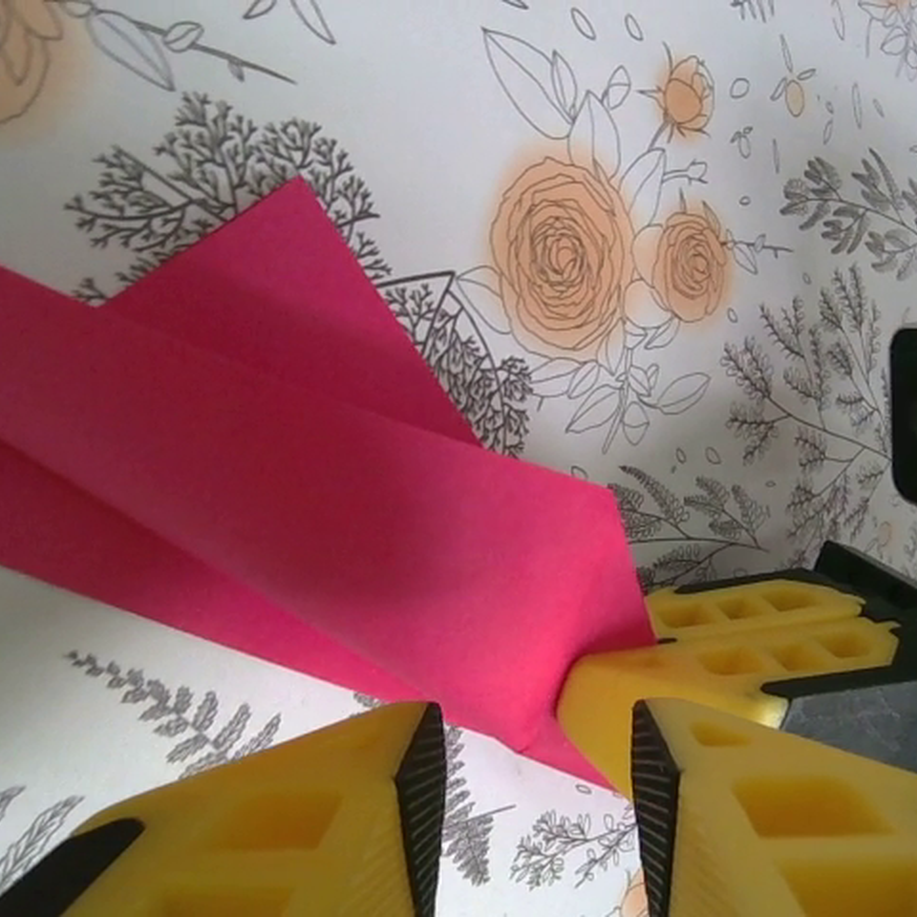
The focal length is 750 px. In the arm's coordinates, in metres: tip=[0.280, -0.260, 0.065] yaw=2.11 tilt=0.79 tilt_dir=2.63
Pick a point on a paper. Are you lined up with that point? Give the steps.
Paper: at (413, 543)
Where the gripper would land if lowered vertically: (392, 658)
Offset right in the image ≈ 0.002 m
Offset up in the image ≈ 0.020 m
Image right, in the arm's axes = (cos(yaw), sin(yaw)) = (cos(2.11), sin(2.11)) = (-0.513, 0.858)
Image up, in the arm's axes = (-sin(yaw), cos(yaw)) = (-0.858, -0.513)
Move = offset right * image right + offset up * image up = 0.002 * (-0.513, 0.858) + 0.020 * (-0.858, -0.513) = (-0.018, -0.009) m
Goal = tip + move = (0.280, -0.260) + (-0.018, -0.009) = (0.262, -0.269) m
Distance to move = sqrt((-0.018)^2 + (-0.009)^2) = 0.02012 m
Lined up (within 0.02 m)? 0.02012 >= 0.02, so no
